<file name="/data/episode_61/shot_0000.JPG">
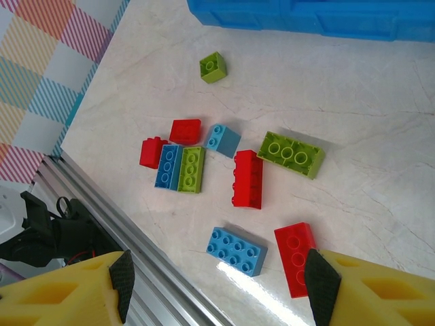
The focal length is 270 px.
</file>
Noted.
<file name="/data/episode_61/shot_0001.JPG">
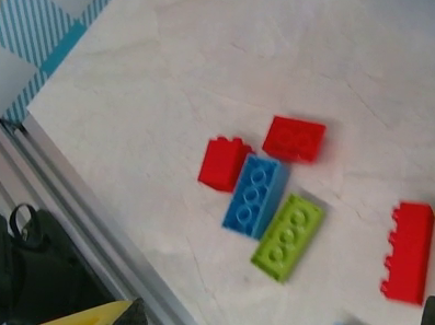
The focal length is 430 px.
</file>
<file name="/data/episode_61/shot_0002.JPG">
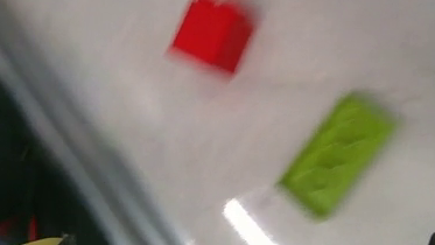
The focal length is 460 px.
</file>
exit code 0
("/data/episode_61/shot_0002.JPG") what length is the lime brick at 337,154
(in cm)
6.8 cm
